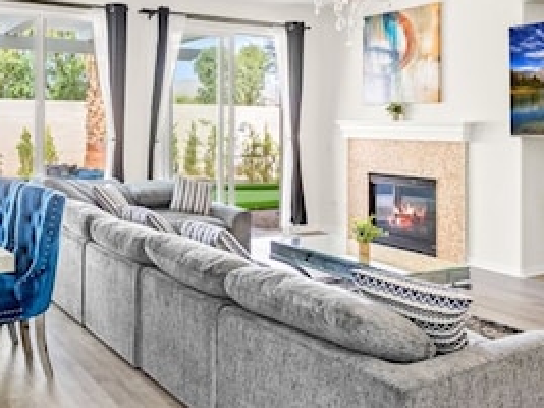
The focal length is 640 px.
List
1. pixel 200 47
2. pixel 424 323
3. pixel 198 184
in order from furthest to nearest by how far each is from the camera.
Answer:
pixel 200 47 > pixel 198 184 > pixel 424 323

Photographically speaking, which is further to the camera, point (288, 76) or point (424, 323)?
point (288, 76)

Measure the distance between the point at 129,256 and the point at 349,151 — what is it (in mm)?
4812

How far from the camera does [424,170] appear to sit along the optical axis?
23.2 feet

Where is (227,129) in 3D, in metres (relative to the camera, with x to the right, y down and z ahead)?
(-0.57, -0.94, 7.94)

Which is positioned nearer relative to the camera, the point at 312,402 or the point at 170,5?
the point at 312,402

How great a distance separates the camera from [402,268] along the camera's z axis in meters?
4.41

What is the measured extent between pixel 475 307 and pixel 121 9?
435cm

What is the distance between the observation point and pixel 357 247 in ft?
15.8

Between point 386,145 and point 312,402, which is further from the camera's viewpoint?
point 386,145

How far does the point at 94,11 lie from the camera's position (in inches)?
252

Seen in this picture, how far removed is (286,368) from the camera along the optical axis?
2.53 metres

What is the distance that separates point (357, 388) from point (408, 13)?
567 cm

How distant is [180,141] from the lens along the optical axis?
7594 mm

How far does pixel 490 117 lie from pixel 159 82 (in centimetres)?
338

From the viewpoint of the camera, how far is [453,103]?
683cm

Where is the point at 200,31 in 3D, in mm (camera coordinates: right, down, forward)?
(-851, -2052, 7390)

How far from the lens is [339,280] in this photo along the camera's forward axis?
15.5 ft

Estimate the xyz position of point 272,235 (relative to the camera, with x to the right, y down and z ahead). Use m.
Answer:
(-0.03, 0.35, 7.74)

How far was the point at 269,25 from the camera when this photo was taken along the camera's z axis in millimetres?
7801

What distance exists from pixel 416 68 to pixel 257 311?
201 inches

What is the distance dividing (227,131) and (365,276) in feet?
18.2

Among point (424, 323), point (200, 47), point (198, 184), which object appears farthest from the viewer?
point (200, 47)
